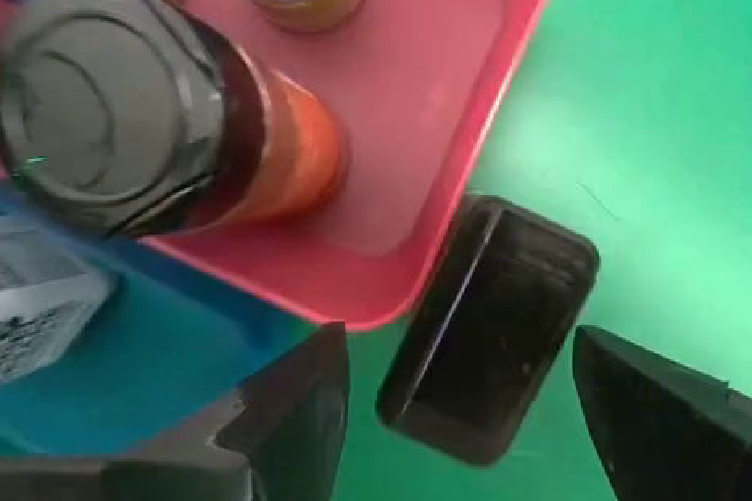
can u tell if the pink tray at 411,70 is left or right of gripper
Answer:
left
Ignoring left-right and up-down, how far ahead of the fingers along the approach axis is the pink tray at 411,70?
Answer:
10.2 centimeters
